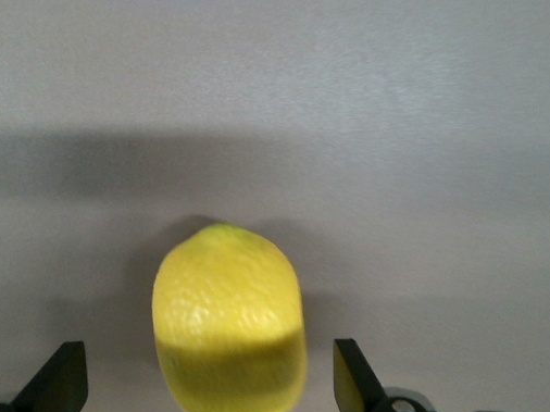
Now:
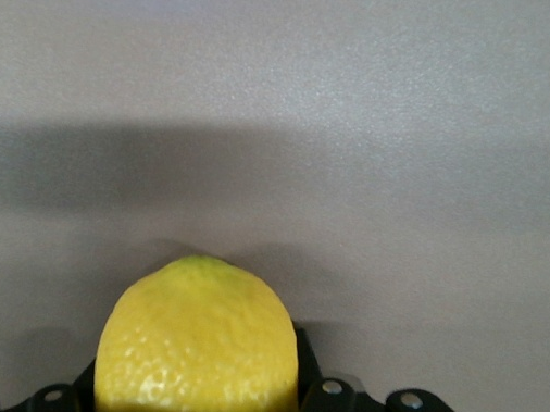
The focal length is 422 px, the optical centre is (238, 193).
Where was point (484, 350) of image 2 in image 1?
[436, 309]
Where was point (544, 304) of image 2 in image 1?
[485, 271]
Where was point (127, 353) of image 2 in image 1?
moved
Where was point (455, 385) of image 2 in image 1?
[413, 338]
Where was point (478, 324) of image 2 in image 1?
[431, 287]
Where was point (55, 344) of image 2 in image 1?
[82, 306]
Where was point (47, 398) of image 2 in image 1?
on the gripper
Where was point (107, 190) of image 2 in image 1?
[124, 179]
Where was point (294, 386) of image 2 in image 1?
on the gripper
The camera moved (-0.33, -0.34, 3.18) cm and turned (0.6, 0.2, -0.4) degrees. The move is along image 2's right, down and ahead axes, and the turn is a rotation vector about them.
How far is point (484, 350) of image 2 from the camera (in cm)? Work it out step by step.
Same point in image 1: (436, 309)
Lens distortion: small
Without the rotation = (436, 309) rotated by (-0.6, -0.2, 0.4) degrees = (434, 315)
Shift in x = 434 − 484 = -50 px
Pixels from centre = 434 − 238 = 196 px
Depth = (focal length × move right − pixels from centre × move ahead) ÷ shift = (422 × (-0.33) − 196 × 3.18) ÷ (-50) = (-139.26 − 623.28) ÷ (-50) = -762.54 ÷ (-50) = 15.3 cm
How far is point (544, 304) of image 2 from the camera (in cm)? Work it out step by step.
Same point in image 1: (485, 271)
Lens distortion: small
Without the rotation = (485, 271) rotated by (-0.6, -0.2, 0.4) degrees = (483, 277)
Shift in x = 483 − 544 = -61 px
Pixels from centre = 483 − 238 = 245 px
Depth = (focal length × move right − pixels from centre × move ahead) ÷ shift = (422 × (-0.33) − 245 × 3.18) ÷ (-61) = (-139.26 − 779.1) ÷ (-61) = -918.36 ÷ (-61) = 15.1 cm
